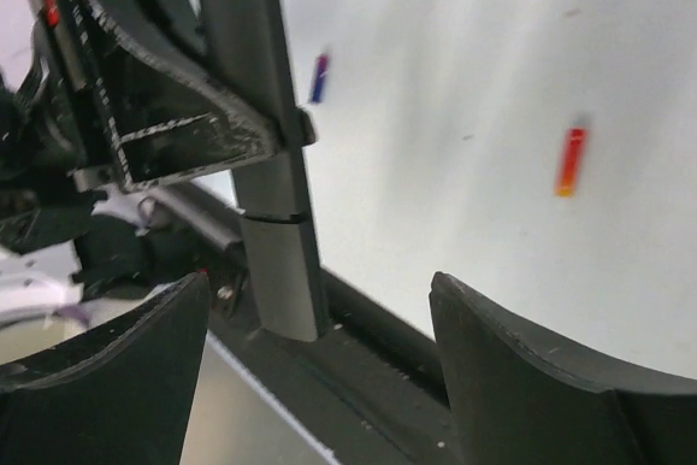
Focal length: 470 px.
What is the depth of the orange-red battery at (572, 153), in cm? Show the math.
Physical size ~ 4.3 cm
Edge pixels: (563, 196), (578, 128)
Size in the image = sqrt((578 - 563)**2 + (196 - 128)**2) = 70 px
Distance = focal length * physical size / size in the image = 470 * 4.3 / 70 = 28.9 cm
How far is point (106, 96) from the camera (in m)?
0.21
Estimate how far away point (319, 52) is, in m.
0.43
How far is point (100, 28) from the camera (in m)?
0.20
